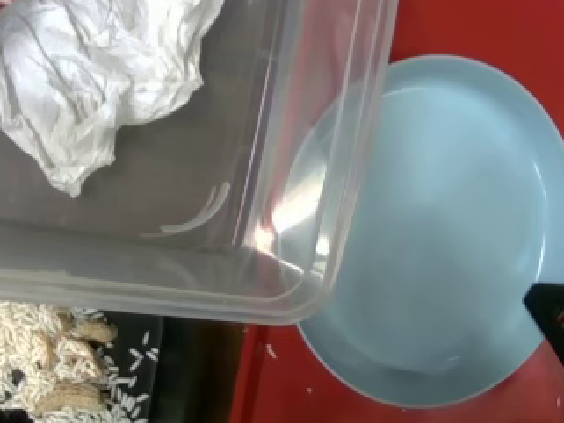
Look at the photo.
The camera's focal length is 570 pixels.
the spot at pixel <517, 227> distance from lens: 33.0 centimeters.
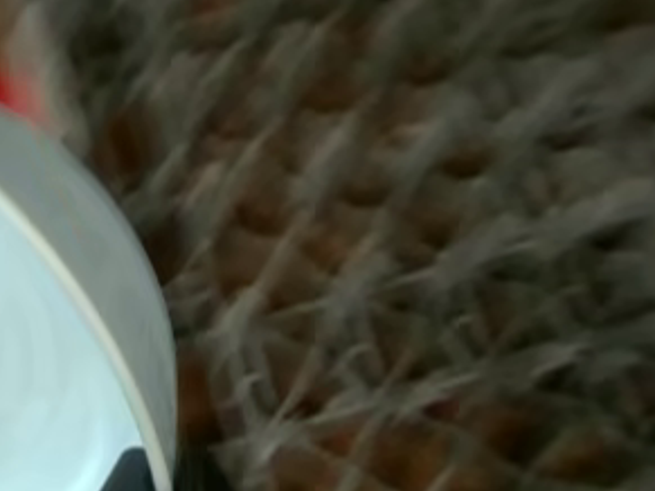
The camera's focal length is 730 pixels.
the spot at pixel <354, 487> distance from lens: 35.0 centimeters.
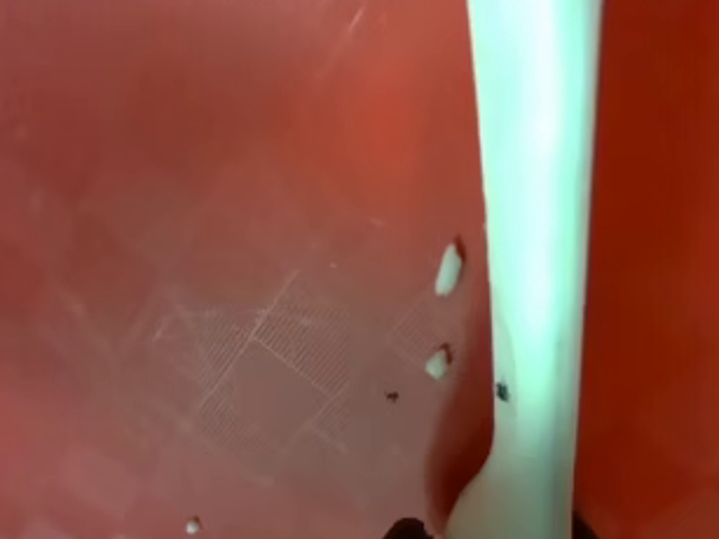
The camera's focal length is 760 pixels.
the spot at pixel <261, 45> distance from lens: 7.6 centimeters.
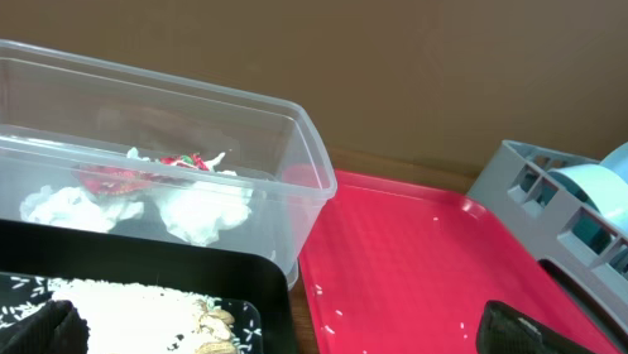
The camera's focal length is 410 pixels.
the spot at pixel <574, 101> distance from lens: 70.2 centimeters.
